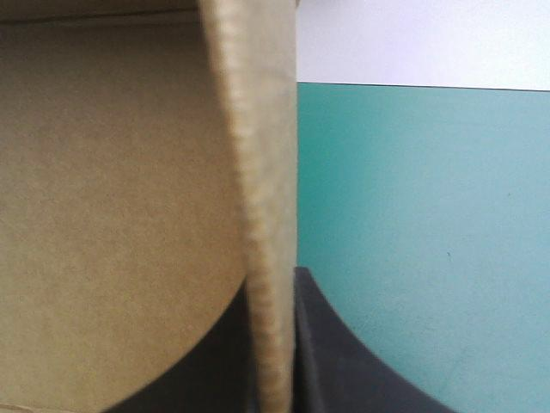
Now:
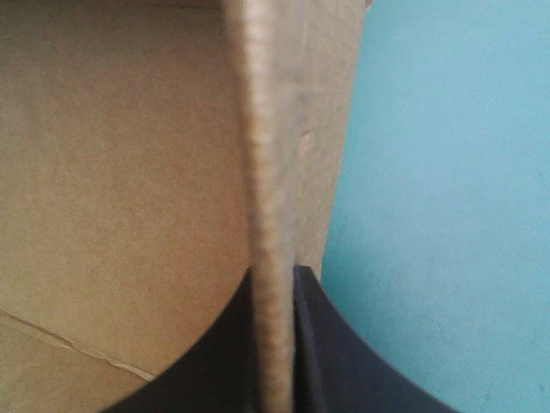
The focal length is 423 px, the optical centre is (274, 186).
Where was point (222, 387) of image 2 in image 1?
on the gripper
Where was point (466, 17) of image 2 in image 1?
[393, 123]
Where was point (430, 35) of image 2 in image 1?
[364, 137]
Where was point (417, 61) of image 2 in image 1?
[351, 157]
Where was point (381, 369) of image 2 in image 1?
on the gripper
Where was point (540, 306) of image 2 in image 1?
[433, 366]
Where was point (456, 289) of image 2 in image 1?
hidden
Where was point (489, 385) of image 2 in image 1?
out of view
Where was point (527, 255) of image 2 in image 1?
[425, 320]
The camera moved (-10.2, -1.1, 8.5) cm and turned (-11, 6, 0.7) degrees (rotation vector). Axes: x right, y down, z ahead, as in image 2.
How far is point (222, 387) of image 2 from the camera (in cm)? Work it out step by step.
Match in image 1: it moves with the camera, so can't triangulate
Estimated depth ≈ 6.5 cm
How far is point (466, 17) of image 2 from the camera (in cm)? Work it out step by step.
Match in image 1: (393, 123)
Lens distortion: small
Corrected for the turn = (393, 123) rotated by (11, -6, -0.7) degrees = (350, 38)
Parallax in x = 350 − 466 = -116 px
Pixels from centre = 350 − 274 = 76 px
Depth = (focal length × move right − pixels from centre × move ahead) ÷ parallax = (423 × (-10.2) − 76 × 8.5) ÷ (-116) = (-4314.6 − 646) ÷ (-116) = -4960.6 ÷ (-116) = 42.8 cm
